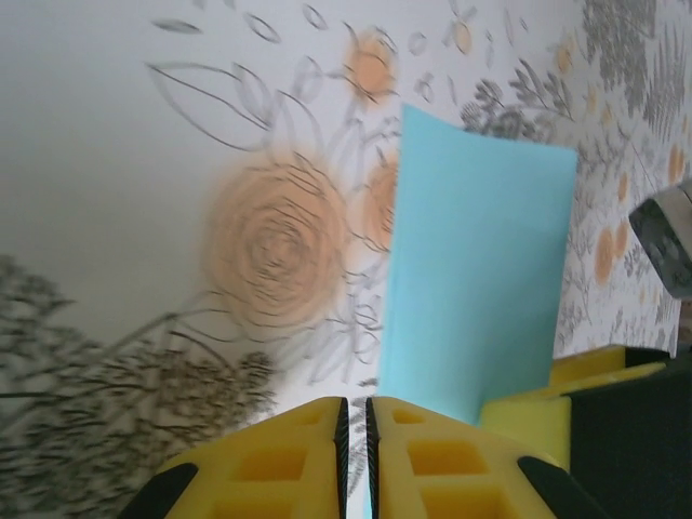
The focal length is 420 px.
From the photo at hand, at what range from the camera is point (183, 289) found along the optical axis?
83mm

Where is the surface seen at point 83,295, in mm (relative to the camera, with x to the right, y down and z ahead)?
(-45, 6, 71)

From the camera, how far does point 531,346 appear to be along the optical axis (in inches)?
7.16

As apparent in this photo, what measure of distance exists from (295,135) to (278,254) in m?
0.03

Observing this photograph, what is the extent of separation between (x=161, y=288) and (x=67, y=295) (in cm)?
1.5

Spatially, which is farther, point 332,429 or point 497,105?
point 497,105

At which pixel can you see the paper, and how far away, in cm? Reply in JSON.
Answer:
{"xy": [481, 270], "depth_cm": 16.1}

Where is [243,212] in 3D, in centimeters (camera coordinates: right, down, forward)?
(-2.3, -1.0, 9.1)

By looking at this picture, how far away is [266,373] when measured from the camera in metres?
0.10

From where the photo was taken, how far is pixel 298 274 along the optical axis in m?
0.10

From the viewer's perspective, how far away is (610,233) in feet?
0.94

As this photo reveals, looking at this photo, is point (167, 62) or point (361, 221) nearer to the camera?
point (167, 62)

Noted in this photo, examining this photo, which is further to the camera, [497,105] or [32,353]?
[497,105]

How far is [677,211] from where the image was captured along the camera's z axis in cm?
15.1

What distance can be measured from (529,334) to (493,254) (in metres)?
0.04

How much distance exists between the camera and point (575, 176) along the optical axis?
22.8 centimetres

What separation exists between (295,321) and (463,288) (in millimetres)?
75

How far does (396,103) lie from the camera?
0.12 metres
